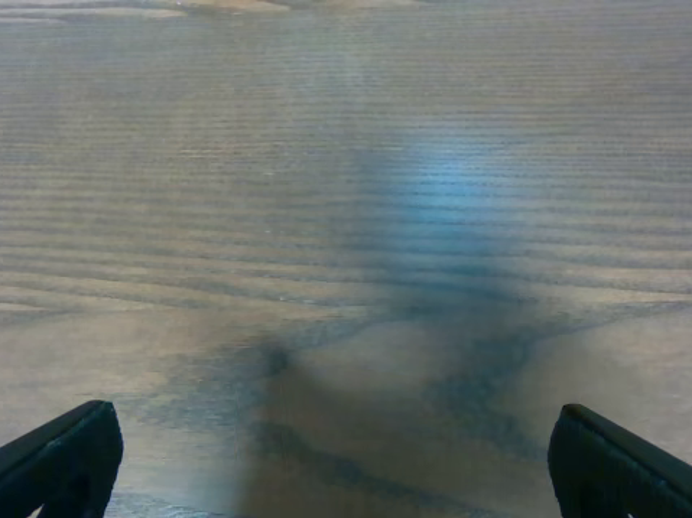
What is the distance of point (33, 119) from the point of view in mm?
242

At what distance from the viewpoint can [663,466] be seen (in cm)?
6.8

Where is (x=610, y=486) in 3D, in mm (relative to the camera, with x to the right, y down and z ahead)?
(43, 37, 76)

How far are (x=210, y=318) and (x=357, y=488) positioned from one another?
0.087 meters

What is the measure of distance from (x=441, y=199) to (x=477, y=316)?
0.181 ft

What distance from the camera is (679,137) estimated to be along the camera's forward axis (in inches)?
8.61

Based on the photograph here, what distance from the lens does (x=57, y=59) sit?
0.260m

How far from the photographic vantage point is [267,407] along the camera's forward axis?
17.6 centimetres

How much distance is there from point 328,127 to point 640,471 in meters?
0.195

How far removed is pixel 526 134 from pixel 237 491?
7.74 inches

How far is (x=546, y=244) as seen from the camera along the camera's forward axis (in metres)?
0.199

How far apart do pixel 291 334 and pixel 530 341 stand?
0.305 ft

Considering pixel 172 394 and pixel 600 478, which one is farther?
pixel 172 394

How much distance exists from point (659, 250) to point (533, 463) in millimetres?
103

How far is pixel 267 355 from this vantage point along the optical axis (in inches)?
7.24

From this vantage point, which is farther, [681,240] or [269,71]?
[269,71]

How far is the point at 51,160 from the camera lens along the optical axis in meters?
0.230

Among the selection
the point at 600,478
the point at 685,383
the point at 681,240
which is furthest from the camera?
the point at 681,240

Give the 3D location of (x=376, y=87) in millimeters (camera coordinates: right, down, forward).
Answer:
(15, -88, 240)

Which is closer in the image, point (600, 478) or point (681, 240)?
point (600, 478)

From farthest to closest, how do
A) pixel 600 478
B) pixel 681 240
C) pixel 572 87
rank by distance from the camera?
pixel 572 87 > pixel 681 240 > pixel 600 478

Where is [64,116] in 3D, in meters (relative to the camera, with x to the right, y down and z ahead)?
(-0.150, -0.076, 0.242)

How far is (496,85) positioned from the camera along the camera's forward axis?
237 mm
